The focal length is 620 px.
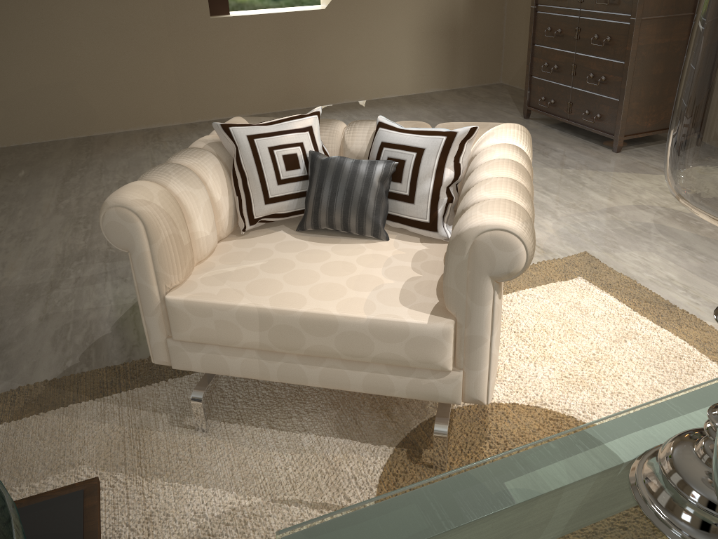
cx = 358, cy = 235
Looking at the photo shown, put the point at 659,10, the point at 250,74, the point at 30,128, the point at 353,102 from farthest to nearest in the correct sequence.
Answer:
1. the point at 353,102
2. the point at 250,74
3. the point at 30,128
4. the point at 659,10

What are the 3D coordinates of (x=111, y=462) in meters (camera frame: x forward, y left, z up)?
(1.29, 0.52, -0.47)

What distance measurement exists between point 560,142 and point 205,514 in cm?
265

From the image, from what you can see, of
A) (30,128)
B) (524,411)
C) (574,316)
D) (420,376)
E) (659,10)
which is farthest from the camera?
(30,128)

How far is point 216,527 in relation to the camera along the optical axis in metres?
1.14

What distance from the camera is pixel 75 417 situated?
143 centimetres

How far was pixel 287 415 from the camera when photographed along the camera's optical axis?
4.60ft

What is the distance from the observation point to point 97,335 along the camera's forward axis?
5.75ft

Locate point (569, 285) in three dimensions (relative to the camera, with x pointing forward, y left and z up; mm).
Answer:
(1883, -637, -151)

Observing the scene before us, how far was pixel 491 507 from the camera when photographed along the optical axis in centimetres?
722

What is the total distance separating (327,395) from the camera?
57.4 inches

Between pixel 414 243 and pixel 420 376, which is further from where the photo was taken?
pixel 414 243

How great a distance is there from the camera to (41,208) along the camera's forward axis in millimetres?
2663

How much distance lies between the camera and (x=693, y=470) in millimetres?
750

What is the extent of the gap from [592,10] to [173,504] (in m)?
2.85

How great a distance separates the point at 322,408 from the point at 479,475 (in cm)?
664

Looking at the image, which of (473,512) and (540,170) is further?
(473,512)

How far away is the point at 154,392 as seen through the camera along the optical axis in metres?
1.49

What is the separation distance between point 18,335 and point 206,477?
2.85ft

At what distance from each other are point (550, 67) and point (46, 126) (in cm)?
287

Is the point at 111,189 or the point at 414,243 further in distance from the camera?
the point at 111,189

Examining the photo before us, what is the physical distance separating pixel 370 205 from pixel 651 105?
2194 millimetres

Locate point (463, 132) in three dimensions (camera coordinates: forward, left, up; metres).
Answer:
(1.39, -0.23, 0.23)
